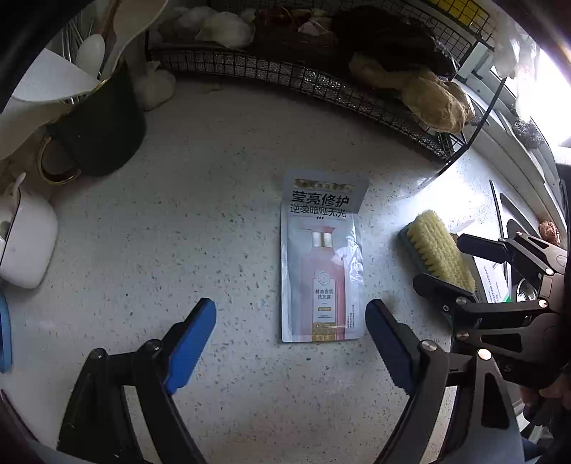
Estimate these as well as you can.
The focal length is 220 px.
depth of the shampoo sachet at (321, 264)
Use m. Tell me briefly. 0.147 m or so.
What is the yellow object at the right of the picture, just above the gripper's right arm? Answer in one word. Sponge
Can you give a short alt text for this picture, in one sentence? An open black gripper with blue pads reaches towards a small pink-and-white packet on a speckled counter.
I'm trying to figure out how much farther back the point at (281, 65) is than the point at (416, 79). Any idea, in m? Answer in a sentence. I'd say 0.030 m.
distance from camera to the speckled worktop at (200, 221), in m? Tell me briefly. Looks like 0.145 m.
Is the distance from the camera to the point at (157, 257) smaller than the distance from the camera to the point at (173, 373)? Reply YES or NO. NO
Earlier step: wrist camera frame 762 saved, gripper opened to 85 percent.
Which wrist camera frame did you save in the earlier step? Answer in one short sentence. I saved wrist camera frame 762.
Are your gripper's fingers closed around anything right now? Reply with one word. No
